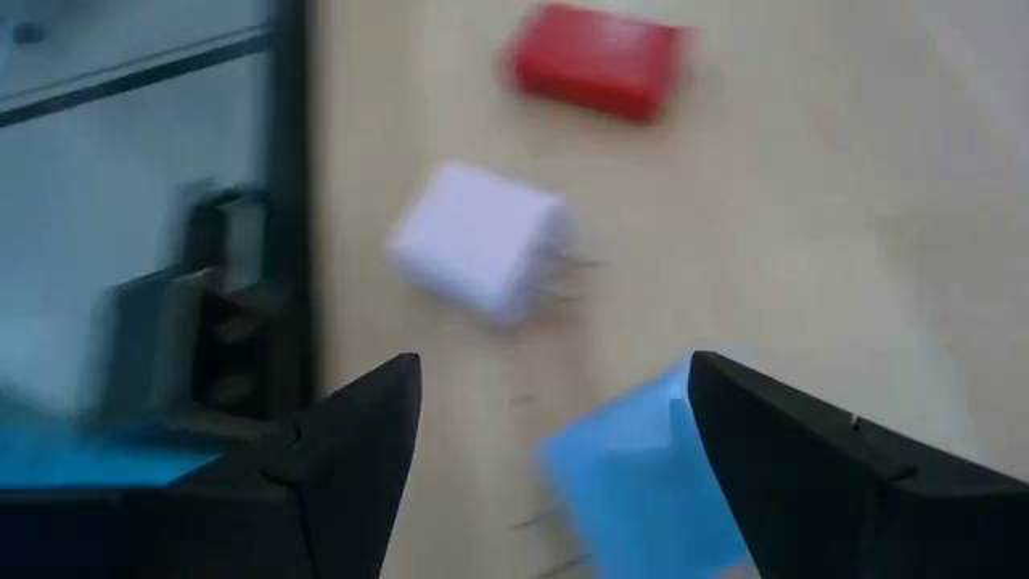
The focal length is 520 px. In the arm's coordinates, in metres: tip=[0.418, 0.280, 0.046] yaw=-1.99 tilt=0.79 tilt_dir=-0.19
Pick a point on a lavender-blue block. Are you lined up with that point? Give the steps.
Lavender-blue block: at (645, 473)
Spot straight below the gripper: (587, 416)
Error right in the image ≈ 0.015 m
Error up in the image ≈ -0.019 m
Image right, in the arm's axes = (cos(yaw), sin(yaw)) = (cos(-1.99), sin(-1.99)) = (-0.407, -0.913)
Image up, in the arm's axes = (-sin(yaw), cos(yaw)) = (0.913, -0.407)
Move = error right * image right + error up * image up = 0.015 * (-0.407, -0.913) + (-0.019) * (0.913, -0.407) = (-0.023, -0.006) m
New position = tip + move = (0.418, 0.280) + (-0.023, -0.006) = (0.395, 0.274) m
Distance to move = sqrt((-0.023)^2 + (-0.006)^2) = 0.024 m
Lined up (within 0.02 m)? 0.024 >= 0.02, so no
